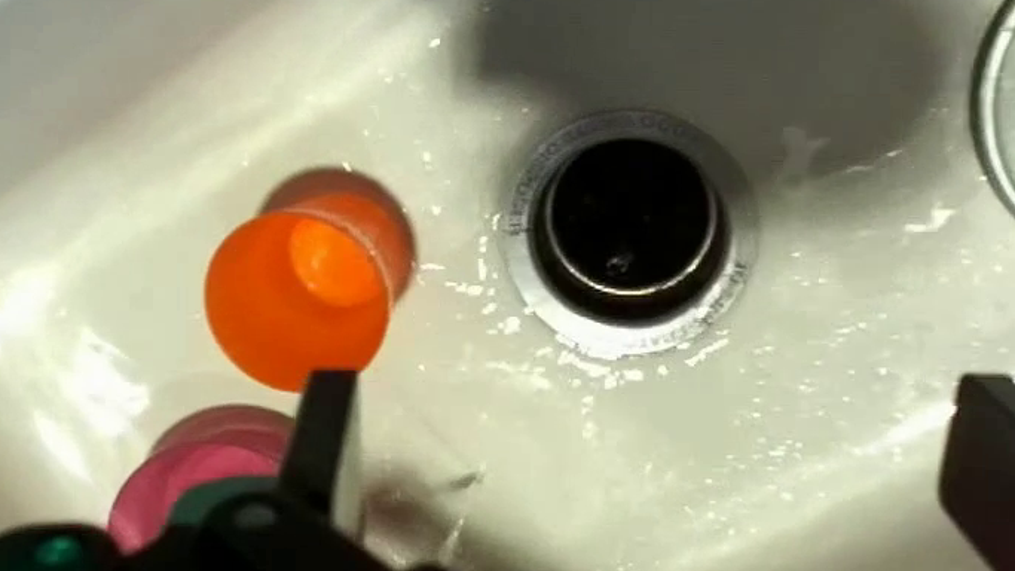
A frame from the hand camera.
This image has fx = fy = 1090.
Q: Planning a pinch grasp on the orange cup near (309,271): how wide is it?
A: The orange cup near (309,271) is approximately 7.2 cm in width.
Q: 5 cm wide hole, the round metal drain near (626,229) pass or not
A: Nope
